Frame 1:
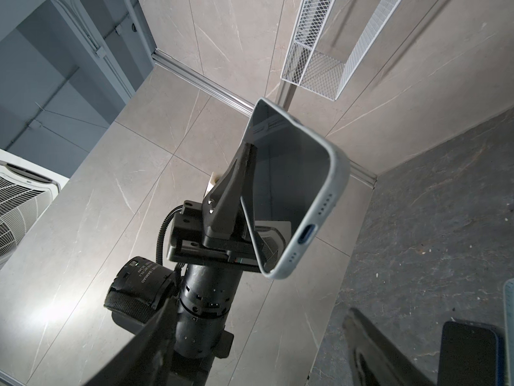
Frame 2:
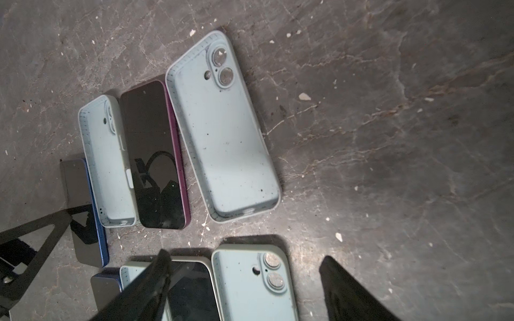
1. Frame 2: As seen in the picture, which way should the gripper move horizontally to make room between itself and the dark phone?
Right.
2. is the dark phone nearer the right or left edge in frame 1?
Right.
